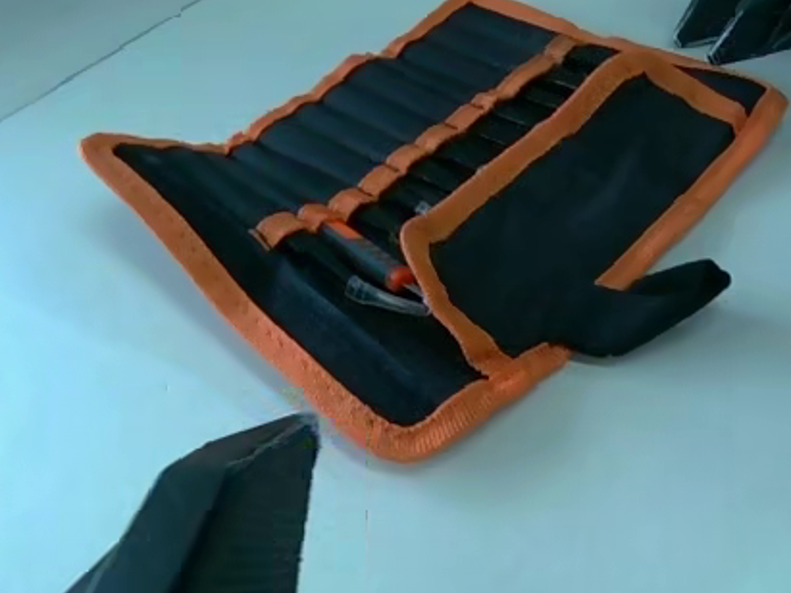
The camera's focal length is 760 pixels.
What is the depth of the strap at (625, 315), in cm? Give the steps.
Actual span ~ 4.5 cm
Edge pixels: (554, 331), (716, 295)
Span in pixels = sqrt((716 - 554)**2 + (331 - 295)**2) = 166 px
Distance from the camera = focal length * actual span / span in pixels = 760 * 4.5 / 166 = 20.6 cm
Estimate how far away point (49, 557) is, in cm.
16.6
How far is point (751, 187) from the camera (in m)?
0.251
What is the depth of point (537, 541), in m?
0.170
